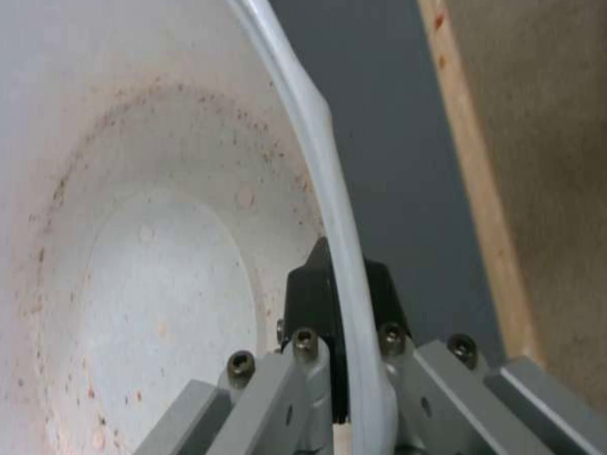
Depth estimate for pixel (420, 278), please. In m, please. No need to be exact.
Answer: around 0.19 metres
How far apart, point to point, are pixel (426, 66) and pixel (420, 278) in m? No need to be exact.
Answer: around 0.09 metres
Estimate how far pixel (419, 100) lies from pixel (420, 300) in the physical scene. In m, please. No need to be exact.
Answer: around 0.09 metres
